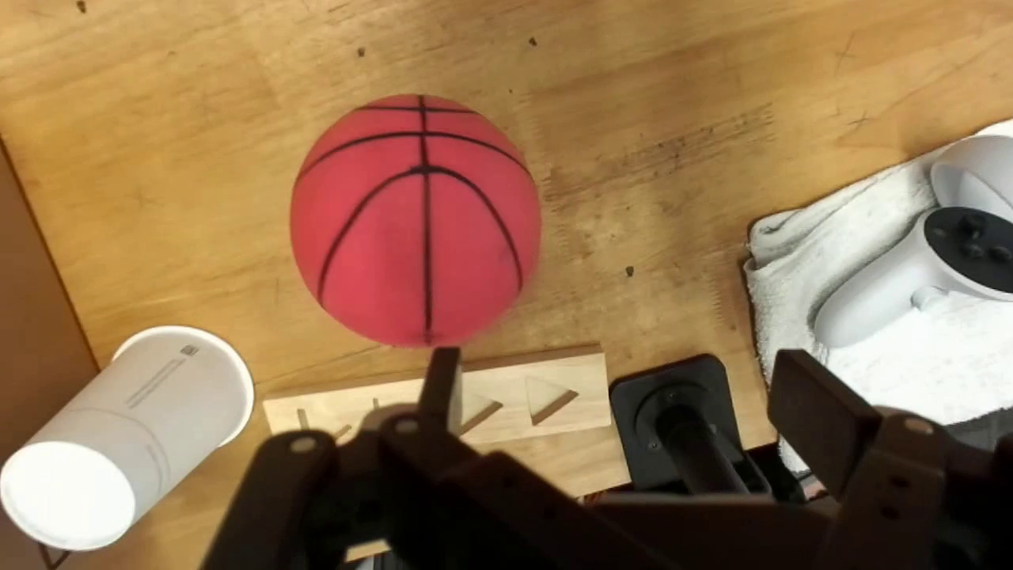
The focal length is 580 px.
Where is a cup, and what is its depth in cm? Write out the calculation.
Pixel: (143, 419)
Opposite edges: (79, 392), (174, 487)
Size in pixels = sqrt((174 - 79)**2 + (487 - 392)**2) = 134 px
Real size ~ 6.8 cm
Distance = focal length * real size / size in pixels = 580 * 6.8 / 134 = 29.4 cm
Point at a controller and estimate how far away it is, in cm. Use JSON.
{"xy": [887, 305], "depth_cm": 34.0}
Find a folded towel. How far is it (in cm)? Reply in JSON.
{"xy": [911, 379], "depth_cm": 38.1}
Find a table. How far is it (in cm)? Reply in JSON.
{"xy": [712, 94], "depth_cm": 32.5}
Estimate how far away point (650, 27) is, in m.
0.31
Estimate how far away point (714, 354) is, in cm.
37.6
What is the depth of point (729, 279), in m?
0.36
